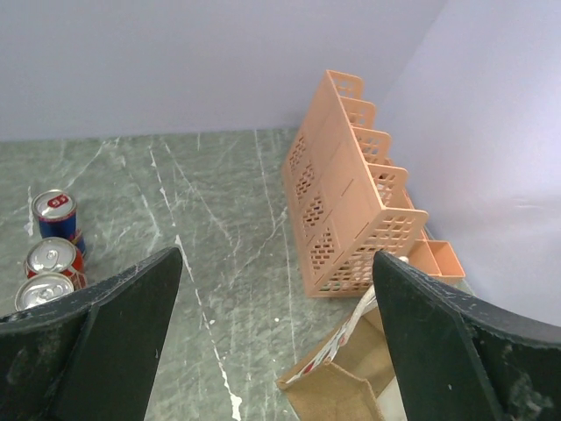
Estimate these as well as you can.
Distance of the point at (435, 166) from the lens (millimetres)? The depth is 877 millimetres.
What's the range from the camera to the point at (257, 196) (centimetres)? Roughly 75.5 centimetres.
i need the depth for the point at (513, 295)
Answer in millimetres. It's 756 millimetres away.
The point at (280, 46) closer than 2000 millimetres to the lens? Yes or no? Yes.
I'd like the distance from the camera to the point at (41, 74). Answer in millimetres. 577 millimetres.
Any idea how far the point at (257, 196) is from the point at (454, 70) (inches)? Estimated: 21.7 inches.
